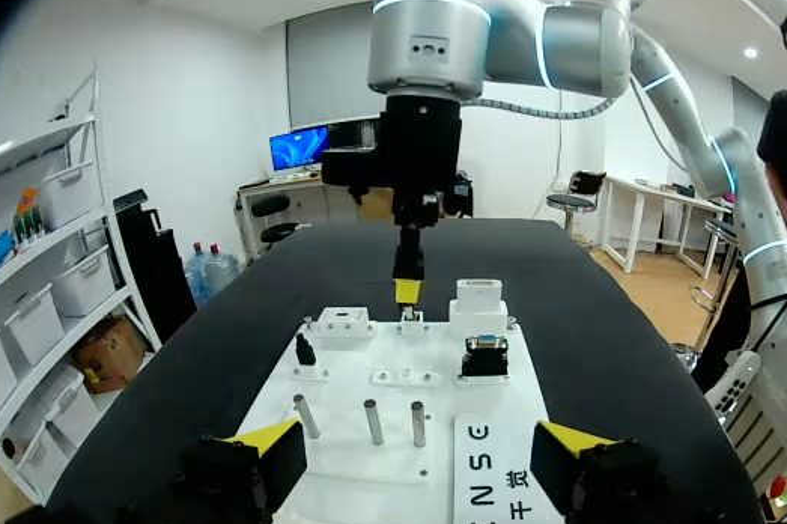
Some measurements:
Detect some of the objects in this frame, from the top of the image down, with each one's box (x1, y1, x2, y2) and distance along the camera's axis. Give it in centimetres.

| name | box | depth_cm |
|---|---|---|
| computer monitor | [269, 126, 330, 172] | 262.4 |
| black stool | [546, 172, 606, 236] | 205.9 |
| black stool | [250, 194, 298, 247] | 199.3 |
| plastic water bottle | [185, 242, 212, 307] | 163.1 |
| plastic water bottle | [205, 244, 241, 297] | 166.3 |
| silver metal peg | [364, 399, 384, 446] | 20.4 |
| silver metal peg | [411, 401, 426, 447] | 18.8 |

